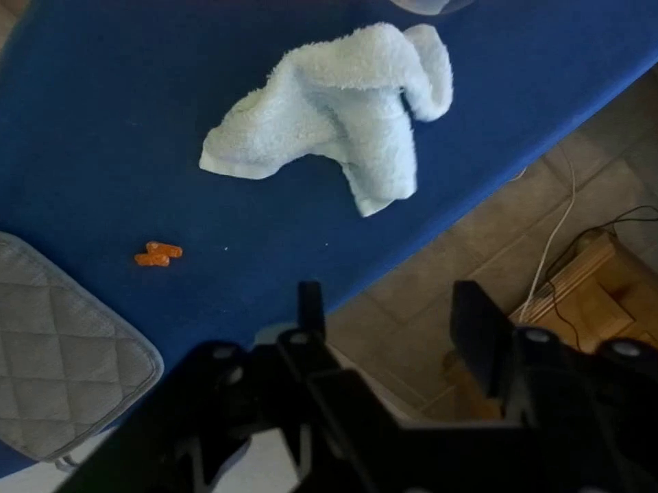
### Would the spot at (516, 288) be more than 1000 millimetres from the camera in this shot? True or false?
True

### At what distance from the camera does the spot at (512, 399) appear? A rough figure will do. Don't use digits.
One hundred twenty-six millimetres

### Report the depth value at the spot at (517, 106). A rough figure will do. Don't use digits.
Four hundred one millimetres

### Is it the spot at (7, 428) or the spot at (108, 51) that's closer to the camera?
The spot at (108, 51)

